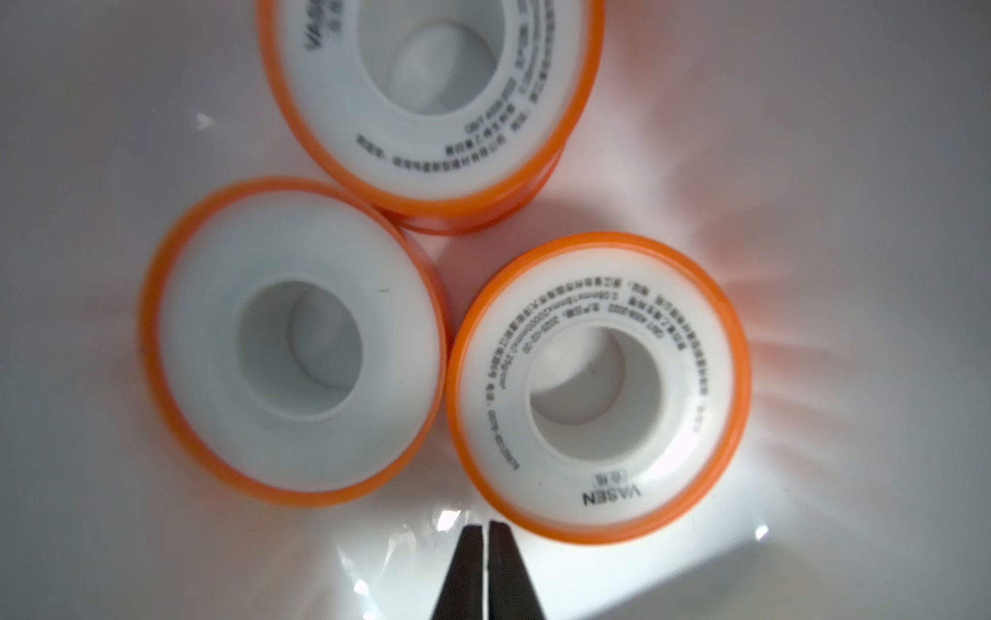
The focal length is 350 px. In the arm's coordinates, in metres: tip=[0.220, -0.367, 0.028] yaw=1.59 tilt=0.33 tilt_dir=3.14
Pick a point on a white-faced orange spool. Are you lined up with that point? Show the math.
White-faced orange spool: at (301, 414)
Where the gripper would land: (484, 495)
Gap right in the picture ≈ -0.045 m
Gap up in the picture ≈ 0.033 m
Picture right, in the arm's axes = (cos(yaw), sin(yaw)) = (cos(1.59), sin(1.59)) = (-0.019, 1.000)
Picture up, in the arm's axes = (-sin(yaw), cos(yaw)) = (-1.000, -0.019)
Move = gap right * picture right + gap up * picture up = -0.045 * (-0.019, 1.000) + 0.033 * (-1.000, -0.019) = (-0.032, -0.046) m
Target = tip + move = (0.220, -0.367) + (-0.032, -0.046) = (0.188, -0.413) m
Distance to move = sqrt((-0.032)^2 + (-0.046)^2) = 0.056 m
Lined up (within 0.02 m)? 0.056 >= 0.02, so no
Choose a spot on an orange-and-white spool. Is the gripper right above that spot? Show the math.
Orange-and-white spool: at (431, 97)
Where the gripper would land: (484, 495)
Gap right in the picture ≈ -0.013 m
Gap up in the picture ≈ 0.108 m
Picture right, in the arm's axes = (cos(yaw), sin(yaw)) = (cos(1.59), sin(1.59)) = (-0.019, 1.000)
Picture up, in the arm's axes = (-sin(yaw), cos(yaw)) = (-1.000, -0.019)
Move = gap right * picture right + gap up * picture up = -0.013 * (-0.019, 1.000) + 0.108 * (-1.000, -0.019) = (-0.108, -0.015) m
Target = tip + move = (0.220, -0.367) + (-0.108, -0.015) = (0.112, -0.382) m
Distance to move = sqrt((-0.108)^2 + (-0.015)^2) = 0.109 m
Lined up (within 0.02 m)? 0.109 >= 0.02, so no
